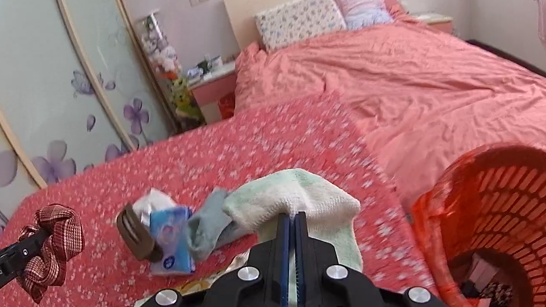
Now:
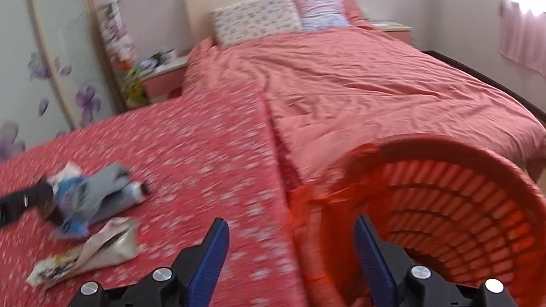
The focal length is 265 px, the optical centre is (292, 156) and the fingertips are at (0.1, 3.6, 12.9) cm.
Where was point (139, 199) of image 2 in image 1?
[253, 227]
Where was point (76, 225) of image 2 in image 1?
[183, 261]
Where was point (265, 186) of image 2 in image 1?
[387, 205]
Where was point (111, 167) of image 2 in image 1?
[216, 195]
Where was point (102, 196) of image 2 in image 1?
[220, 230]
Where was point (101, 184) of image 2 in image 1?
[216, 217]
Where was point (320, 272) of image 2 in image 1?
[451, 282]
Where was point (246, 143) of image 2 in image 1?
[355, 160]
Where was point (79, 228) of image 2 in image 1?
[187, 264]
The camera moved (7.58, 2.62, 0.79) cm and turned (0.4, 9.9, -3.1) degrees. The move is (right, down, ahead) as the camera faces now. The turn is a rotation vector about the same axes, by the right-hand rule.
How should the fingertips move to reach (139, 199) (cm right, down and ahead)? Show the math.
Same point in image 1: (253, 227)
Lens distortion: too large to triangulate
Estimated depth ≈ 24.9 cm
Right of the camera ≈ -16.5 cm
Down from the camera ≈ 4.7 cm
From the fingertips = (right, down, depth) − fingertips = (-16.5, 4.7, 24.9) − (0.1, 3.6, 12.9) = (-16.6, 1.1, 12.0) cm
Between the fingers? no
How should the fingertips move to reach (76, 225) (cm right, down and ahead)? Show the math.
Same point in image 1: (183, 261)
Lens distortion: too large to triangulate
Estimated depth ≈ 20.5 cm
Right of the camera ≈ -23.1 cm
Down from the camera ≈ 7.4 cm
From the fingertips = (right, down, depth) − fingertips = (-23.1, 7.4, 20.5) − (0.1, 3.6, 12.9) = (-23.2, 3.8, 7.6) cm
Between the fingers? no
